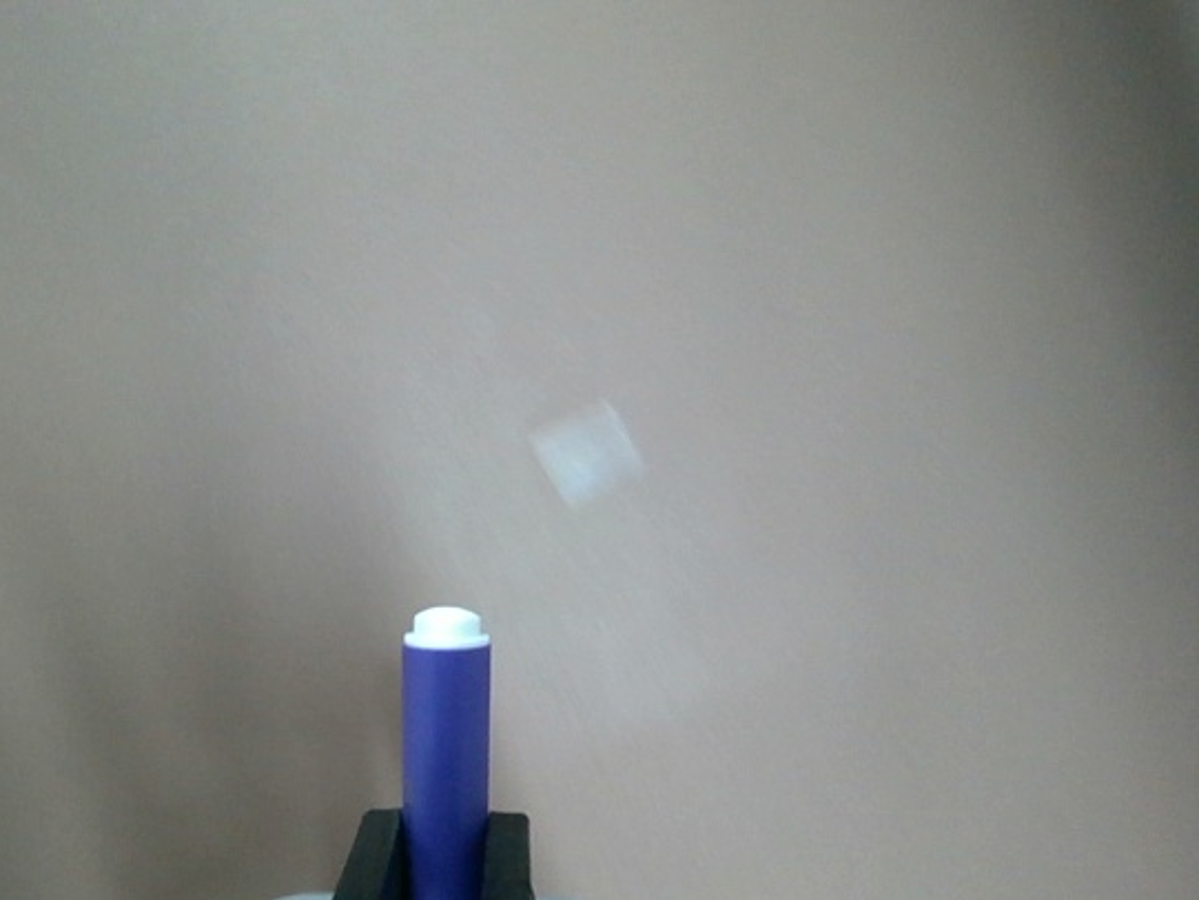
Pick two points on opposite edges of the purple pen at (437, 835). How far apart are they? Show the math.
True span ≈ 1.4 cm
Endpoints: (406, 835), (484, 835)
Apparent span = 484 − 406 = 78 px
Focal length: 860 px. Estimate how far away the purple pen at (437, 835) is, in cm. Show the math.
Depth = focal length × true span ÷ apparent span = 860 × 1.4 ÷ 78 = 15.4 cm
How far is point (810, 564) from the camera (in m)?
0.286
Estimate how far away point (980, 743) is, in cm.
28.7
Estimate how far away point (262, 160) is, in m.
0.282
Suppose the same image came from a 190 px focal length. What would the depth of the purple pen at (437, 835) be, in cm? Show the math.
Depth = focal length × true span ÷ apparent span = 190 × 1.4 ÷ 78 = 3.4 cm
